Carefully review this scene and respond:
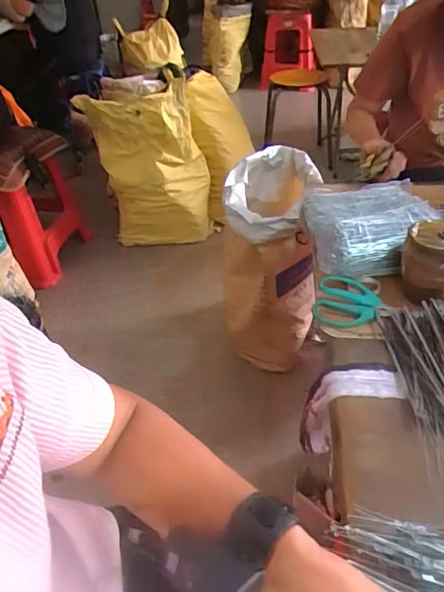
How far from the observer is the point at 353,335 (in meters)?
0.675

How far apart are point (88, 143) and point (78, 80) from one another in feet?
0.924

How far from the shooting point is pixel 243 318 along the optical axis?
4.601 feet

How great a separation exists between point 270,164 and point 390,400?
92.3 cm

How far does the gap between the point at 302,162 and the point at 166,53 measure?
114.1 centimetres

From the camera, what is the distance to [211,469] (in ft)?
1.191

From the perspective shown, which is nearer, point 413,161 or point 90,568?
point 90,568

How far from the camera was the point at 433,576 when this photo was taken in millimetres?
399

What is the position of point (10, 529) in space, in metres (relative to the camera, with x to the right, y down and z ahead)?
(-0.118, 0.129, 0.261)

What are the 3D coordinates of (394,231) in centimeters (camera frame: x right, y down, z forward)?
(27.7, -10.4, 75.6)

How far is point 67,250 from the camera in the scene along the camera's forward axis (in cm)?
189.4

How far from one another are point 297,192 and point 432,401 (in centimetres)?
97.2

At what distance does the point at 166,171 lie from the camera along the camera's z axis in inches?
65.65

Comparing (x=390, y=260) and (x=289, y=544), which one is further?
(x=390, y=260)

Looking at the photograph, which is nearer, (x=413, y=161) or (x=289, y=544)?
(x=289, y=544)

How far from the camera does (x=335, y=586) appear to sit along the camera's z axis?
0.930 feet

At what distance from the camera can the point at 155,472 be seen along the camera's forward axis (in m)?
0.360

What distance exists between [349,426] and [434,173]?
0.868m

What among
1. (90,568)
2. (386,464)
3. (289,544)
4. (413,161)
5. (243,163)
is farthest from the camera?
(243,163)

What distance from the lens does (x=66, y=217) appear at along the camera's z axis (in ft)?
6.176

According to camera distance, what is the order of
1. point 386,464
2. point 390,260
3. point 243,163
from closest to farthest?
1. point 386,464
2. point 390,260
3. point 243,163

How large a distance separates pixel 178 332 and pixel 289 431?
48.9cm

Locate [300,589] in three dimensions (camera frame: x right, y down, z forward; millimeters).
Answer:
(49, 183, 293)
